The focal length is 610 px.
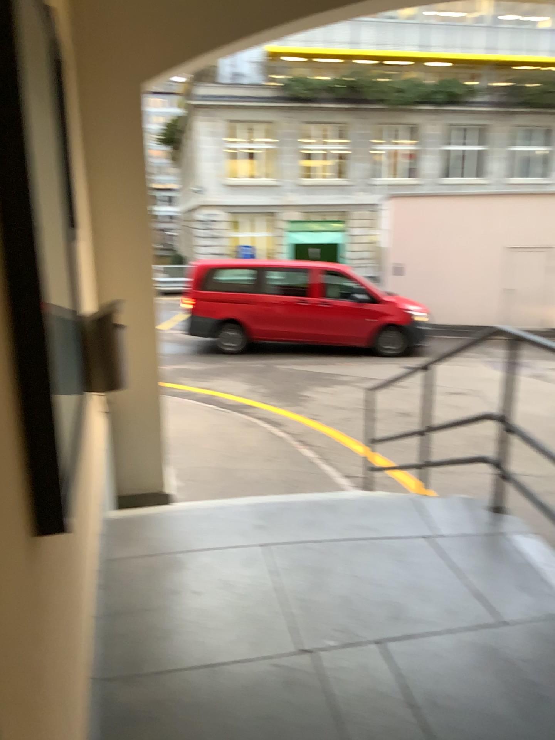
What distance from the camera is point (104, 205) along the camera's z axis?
4438mm

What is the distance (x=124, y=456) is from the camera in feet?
15.9

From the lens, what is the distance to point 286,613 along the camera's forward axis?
2.31m

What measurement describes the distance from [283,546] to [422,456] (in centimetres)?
164

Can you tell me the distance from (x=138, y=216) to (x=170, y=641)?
3.25m

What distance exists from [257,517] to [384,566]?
0.73 meters

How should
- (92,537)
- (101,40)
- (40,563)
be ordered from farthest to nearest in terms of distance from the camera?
(101,40) → (92,537) → (40,563)

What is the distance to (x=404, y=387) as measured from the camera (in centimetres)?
455

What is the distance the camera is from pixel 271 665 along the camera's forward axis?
6.68ft

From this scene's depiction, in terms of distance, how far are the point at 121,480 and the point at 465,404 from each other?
2782 millimetres

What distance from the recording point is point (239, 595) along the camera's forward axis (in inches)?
95.1

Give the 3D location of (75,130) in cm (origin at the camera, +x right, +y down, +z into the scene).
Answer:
(-113, -131, 345)

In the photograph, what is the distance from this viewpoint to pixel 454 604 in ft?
7.66

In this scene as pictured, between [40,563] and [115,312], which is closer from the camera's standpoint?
[40,563]

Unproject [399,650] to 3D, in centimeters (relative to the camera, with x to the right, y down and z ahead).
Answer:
(42, 98, 209)

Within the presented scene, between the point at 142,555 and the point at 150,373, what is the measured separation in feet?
7.67

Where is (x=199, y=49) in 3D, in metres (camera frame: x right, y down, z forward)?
(-0.54, -2.20, 4.30)

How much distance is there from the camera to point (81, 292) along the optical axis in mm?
3039

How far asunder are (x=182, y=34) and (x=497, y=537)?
3.83 m

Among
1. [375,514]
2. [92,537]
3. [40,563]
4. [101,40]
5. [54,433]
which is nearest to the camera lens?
[40,563]

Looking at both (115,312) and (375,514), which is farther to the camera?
(115,312)

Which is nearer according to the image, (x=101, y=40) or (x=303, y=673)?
(x=303, y=673)

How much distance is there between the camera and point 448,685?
1.94m
